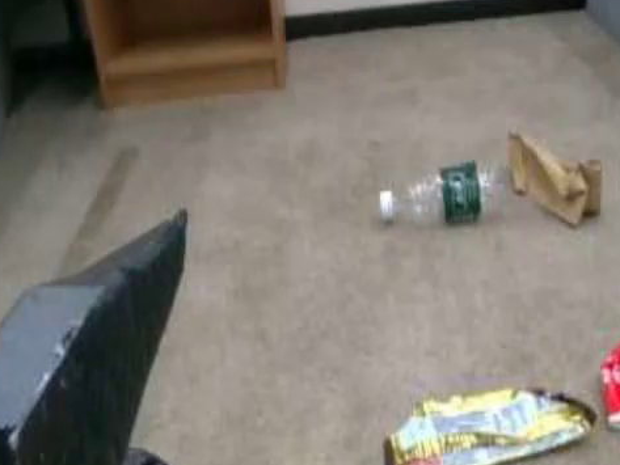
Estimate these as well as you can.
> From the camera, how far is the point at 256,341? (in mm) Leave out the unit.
779
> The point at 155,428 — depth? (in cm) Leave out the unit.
68.8
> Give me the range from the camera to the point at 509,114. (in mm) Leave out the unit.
1220
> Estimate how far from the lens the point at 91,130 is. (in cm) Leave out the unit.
137.2
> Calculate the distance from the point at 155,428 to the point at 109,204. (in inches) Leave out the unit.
19.0
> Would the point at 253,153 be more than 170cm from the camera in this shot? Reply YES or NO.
NO
